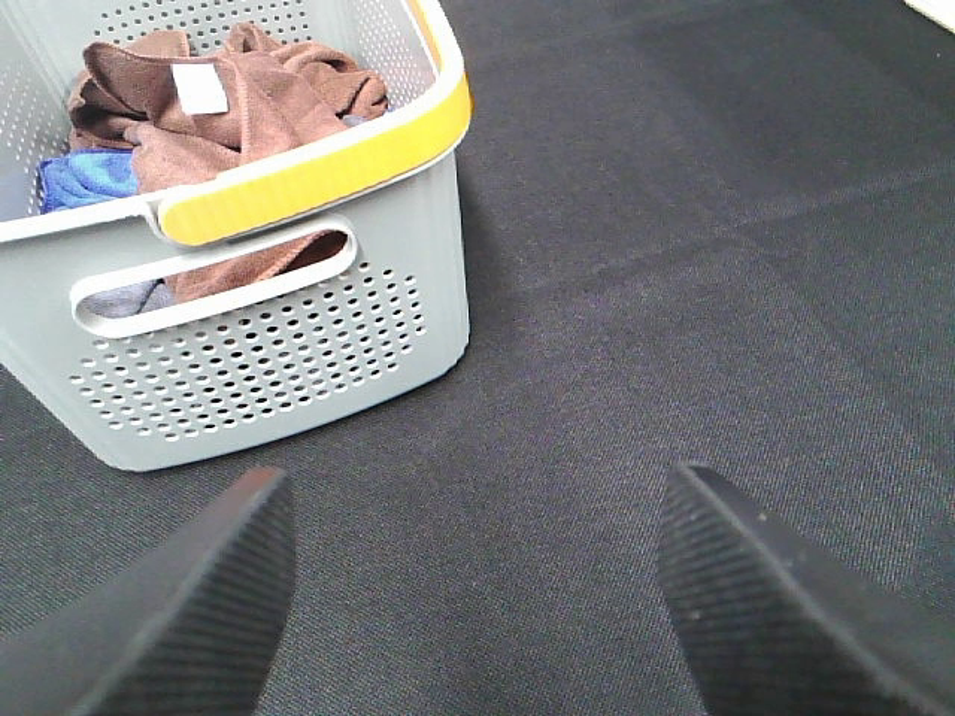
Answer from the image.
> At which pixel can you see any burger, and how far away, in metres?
I don't see the burger anywhere in the frame.
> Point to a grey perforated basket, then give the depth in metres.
(x=285, y=360), 0.374 metres
